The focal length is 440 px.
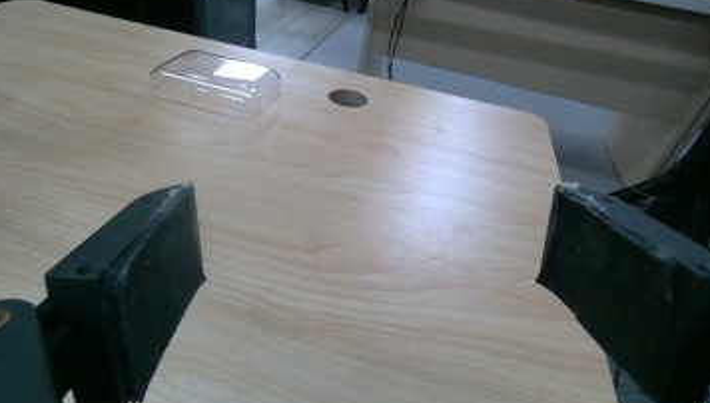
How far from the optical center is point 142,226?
73mm

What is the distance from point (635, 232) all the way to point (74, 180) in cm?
38.7

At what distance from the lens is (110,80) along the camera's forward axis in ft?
1.626

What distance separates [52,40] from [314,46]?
1855 millimetres

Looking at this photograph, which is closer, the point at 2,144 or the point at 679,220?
the point at 2,144

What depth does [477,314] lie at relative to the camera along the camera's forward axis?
0.289 metres

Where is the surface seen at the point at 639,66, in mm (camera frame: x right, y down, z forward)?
(841, -399, 1281)

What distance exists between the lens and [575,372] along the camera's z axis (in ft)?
0.864

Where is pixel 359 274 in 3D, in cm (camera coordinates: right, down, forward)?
(0.3, 5.1, 30.4)

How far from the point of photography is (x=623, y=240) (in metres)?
0.078

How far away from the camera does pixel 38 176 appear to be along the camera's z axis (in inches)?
13.56

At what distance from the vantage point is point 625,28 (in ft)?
4.037

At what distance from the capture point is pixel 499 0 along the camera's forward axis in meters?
1.251

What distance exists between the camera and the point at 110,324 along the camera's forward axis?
64mm

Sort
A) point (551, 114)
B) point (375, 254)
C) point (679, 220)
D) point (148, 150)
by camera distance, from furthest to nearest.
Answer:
point (551, 114) → point (679, 220) → point (148, 150) → point (375, 254)

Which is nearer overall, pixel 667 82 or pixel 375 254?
pixel 375 254

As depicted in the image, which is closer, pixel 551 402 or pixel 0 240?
pixel 551 402

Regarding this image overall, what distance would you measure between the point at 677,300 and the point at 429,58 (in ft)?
4.637

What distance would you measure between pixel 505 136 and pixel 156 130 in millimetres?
378

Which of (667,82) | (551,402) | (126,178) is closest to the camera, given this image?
(551,402)

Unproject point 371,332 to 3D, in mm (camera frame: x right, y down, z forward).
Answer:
(10, 80, 268)

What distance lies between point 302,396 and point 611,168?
1.890 metres

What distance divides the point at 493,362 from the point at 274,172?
9.27 inches
